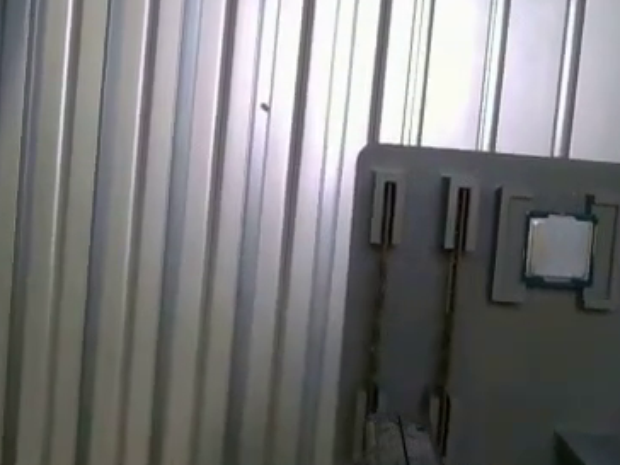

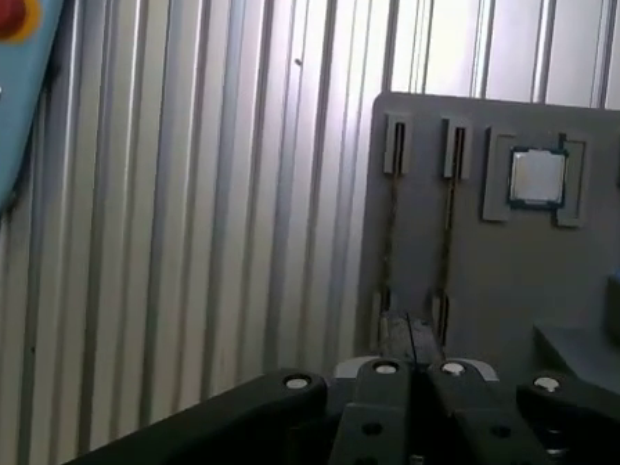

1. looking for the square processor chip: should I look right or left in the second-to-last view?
right
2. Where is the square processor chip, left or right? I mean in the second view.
right
